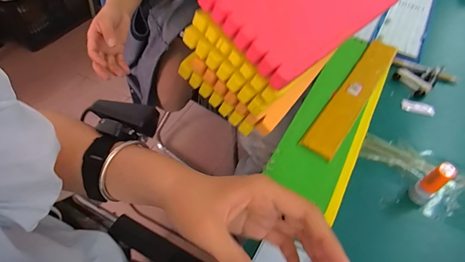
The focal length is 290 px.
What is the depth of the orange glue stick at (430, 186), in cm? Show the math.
Edges: (411, 201), (454, 165)
True span ≈ 6.3 cm
Apparent span = sqrt((454 - 411)^2 + (201 - 165)^2) = 56 px
Distance = focal length * true span / apparent span = 290 * 6.3 / 56 = 32.6 cm
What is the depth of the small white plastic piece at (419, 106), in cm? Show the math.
Edges: (400, 104), (434, 111)
True span ≈ 5.4 cm
Apparent span = sqrt((434 - 400)^2 + (111 - 104)^2) = 35 px
Distance = focal length * true span / apparent span = 290 * 5.4 / 35 = 44.7 cm
